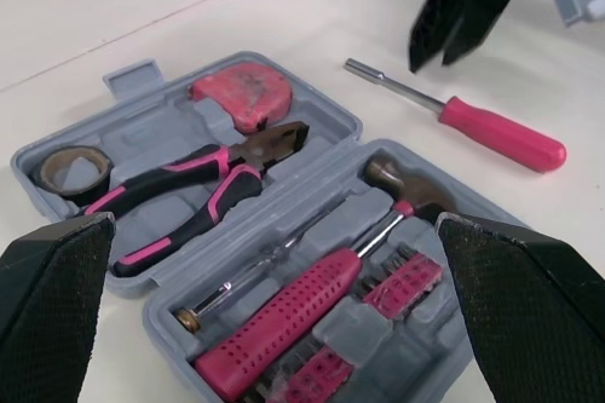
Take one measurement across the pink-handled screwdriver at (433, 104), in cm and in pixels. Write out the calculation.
Physical size ≈ 17.4 cm
Endpoints: (345, 64), (563, 163)
Size in pixels = sqrt((563 - 345)^2 + (163 - 64)^2) = 239 px
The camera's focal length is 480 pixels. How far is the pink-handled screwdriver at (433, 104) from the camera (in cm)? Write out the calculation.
Distance = focal length * physical size / size in pixels = 480 * 17.4 / 239 = 34.9 cm
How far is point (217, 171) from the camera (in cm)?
28.7
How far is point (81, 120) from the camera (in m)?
0.328
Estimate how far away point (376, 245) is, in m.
0.260
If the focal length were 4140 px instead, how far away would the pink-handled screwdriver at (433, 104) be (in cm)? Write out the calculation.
Distance = focal length * physical size / size in pixels = 4140 * 17.4 / 239 = 301.4 cm
